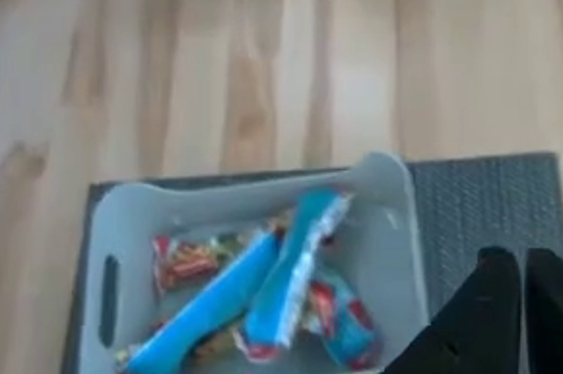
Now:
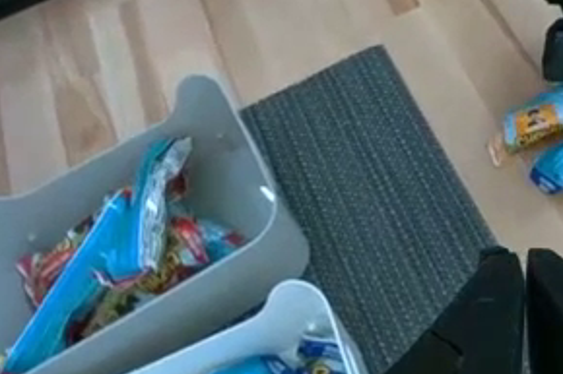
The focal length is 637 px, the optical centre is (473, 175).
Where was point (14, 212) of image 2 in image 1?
[171, 204]
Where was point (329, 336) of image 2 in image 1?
out of view
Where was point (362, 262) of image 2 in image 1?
out of view
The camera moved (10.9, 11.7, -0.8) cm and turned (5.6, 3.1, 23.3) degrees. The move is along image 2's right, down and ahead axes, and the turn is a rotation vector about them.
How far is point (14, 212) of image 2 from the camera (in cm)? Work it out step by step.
Match in image 1: (171, 204)
Lens distortion: too large to triangulate
Estimated depth: about 41.0 cm
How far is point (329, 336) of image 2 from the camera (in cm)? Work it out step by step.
Match in image 1: out of view, so can't triangulate
Estimated depth: about 37.6 cm
